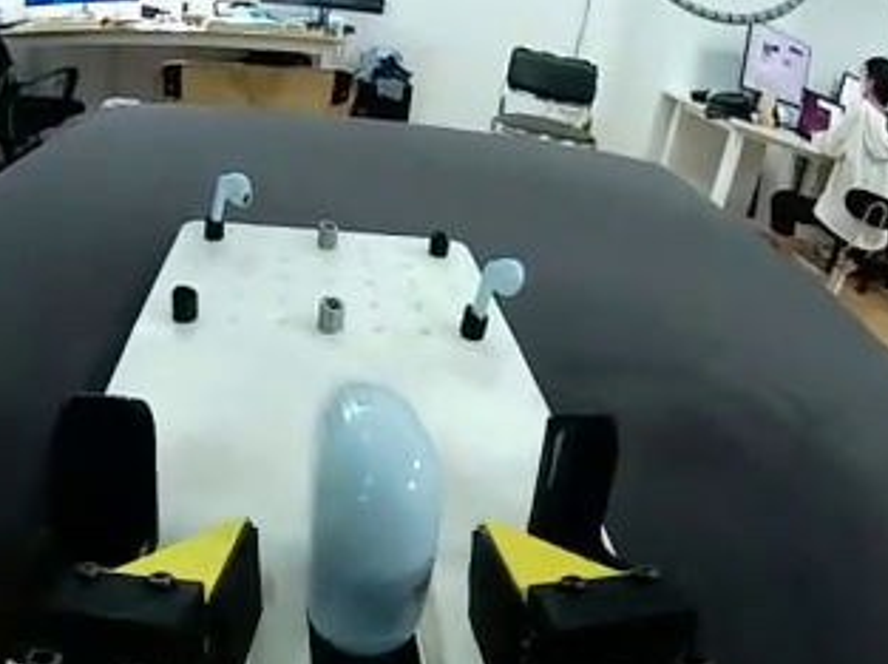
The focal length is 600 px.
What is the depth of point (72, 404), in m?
0.131
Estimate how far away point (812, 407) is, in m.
0.242
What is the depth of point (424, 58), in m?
2.601
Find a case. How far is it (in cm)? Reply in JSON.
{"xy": [370, 512], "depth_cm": 9.5}
